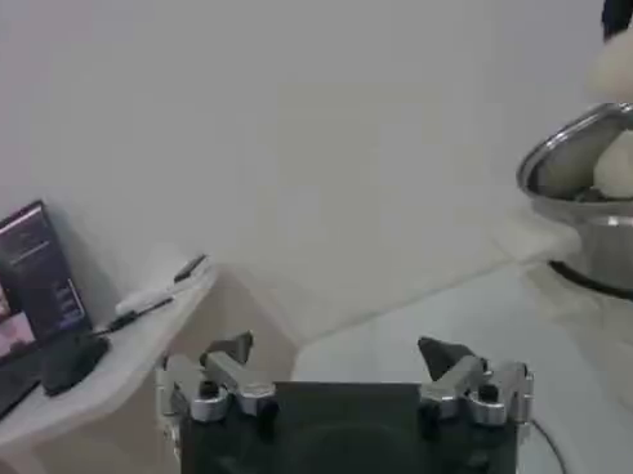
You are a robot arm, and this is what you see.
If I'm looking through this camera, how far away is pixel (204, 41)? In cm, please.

64.8 cm, roughly.

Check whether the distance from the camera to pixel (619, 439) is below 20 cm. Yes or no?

no

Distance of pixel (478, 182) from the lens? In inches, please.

25.7 in.

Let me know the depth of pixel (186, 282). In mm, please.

Depth: 685 mm.

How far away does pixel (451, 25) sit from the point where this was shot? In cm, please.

It's roughly 58.6 cm from the lens.

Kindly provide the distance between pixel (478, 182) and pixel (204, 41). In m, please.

They're about 0.471 m apart.

